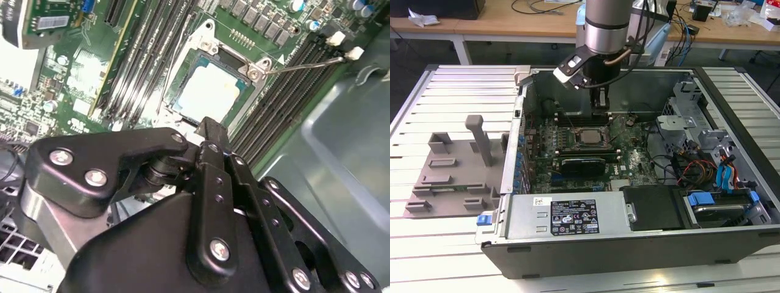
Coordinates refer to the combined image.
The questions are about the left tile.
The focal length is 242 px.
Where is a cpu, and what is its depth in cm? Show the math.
Position in the image: (210, 94)
Endpoints: (194, 120), (223, 70)
Apparent size = √((223 − 194)² + (120 − 70)²) = 58 px
Physical size ≈ 5.0 cm
Depth = focal length × physical size ÷ apparent size = 242 × 5.0 ÷ 58 = 20.9 cm
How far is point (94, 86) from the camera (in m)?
0.215
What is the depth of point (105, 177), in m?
0.071
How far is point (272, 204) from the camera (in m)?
0.095
